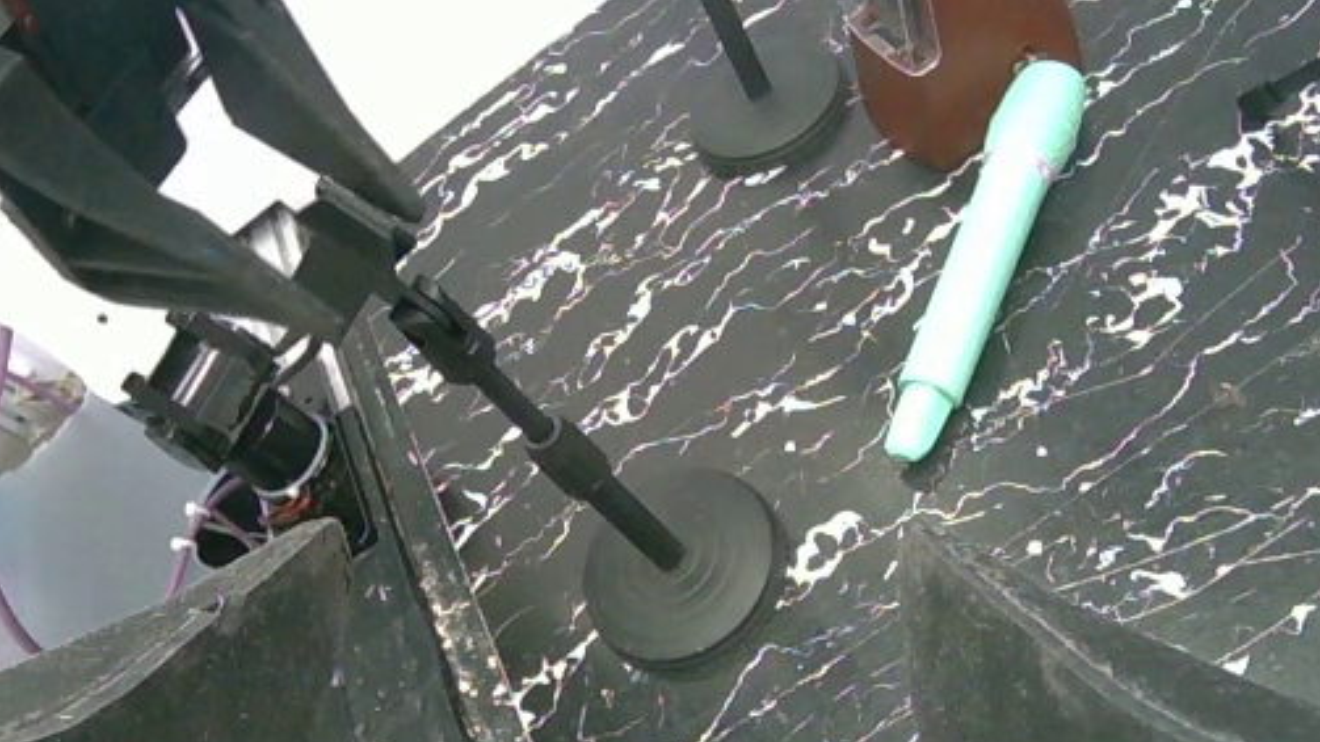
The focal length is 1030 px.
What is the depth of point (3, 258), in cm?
55.2
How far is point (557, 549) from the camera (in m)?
0.583
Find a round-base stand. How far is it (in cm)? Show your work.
Position in the image: (675, 620)
Opposite edges: (618, 654), (754, 491)
Size in the image = sqrt((754 - 618)^2 + (654 - 491)^2) = 212 px
Real size ≈ 10.7 cm
Distance = focal length * real size / size in the image = 1030 * 10.7 / 212 = 52.0 cm
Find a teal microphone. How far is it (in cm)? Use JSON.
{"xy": [1032, 132], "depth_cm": 53.1}
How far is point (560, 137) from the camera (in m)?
0.786
